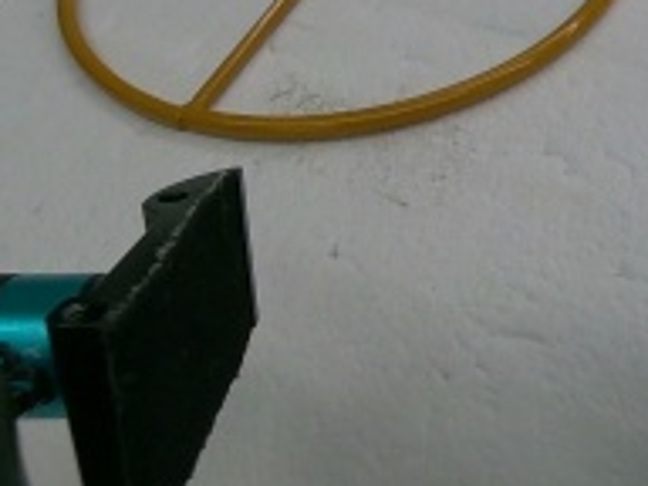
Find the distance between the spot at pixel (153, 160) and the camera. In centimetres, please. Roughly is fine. Approximately 17 centimetres.
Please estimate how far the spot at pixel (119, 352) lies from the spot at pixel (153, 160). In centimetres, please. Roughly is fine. Approximately 10 centimetres.
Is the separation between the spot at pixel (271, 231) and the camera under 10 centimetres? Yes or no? No.
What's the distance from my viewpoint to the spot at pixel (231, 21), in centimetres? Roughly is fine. Approximately 19 centimetres.
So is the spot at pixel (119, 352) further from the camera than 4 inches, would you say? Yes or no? No.
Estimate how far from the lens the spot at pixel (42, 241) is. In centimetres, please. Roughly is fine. Approximately 16 centimetres.
